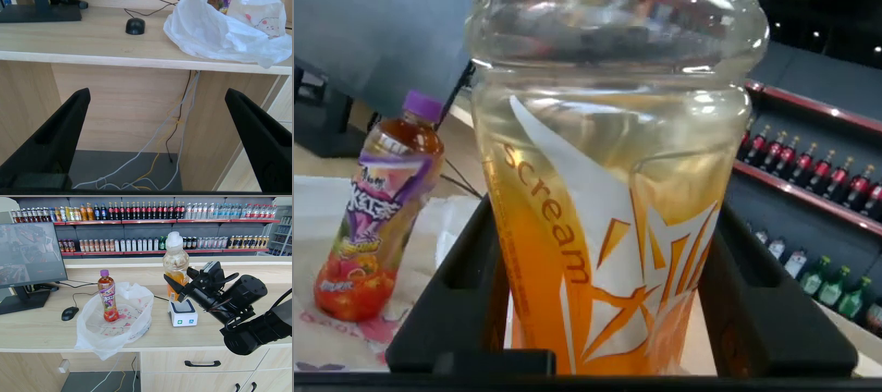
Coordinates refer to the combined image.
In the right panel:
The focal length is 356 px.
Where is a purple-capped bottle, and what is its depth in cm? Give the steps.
Location: (375, 239)
Edge pixels: (337, 319), (426, 97)
Span in pixels = sqrt((426 - 337)**2 + (319 - 97)**2) = 239 px
Physical span ~ 22.1 cm
Distance from the camera = focal length * physical span / span in pixels = 356 * 22.1 / 239 = 32.9 cm
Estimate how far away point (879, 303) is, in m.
1.492
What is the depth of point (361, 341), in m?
0.319
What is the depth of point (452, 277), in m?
0.081
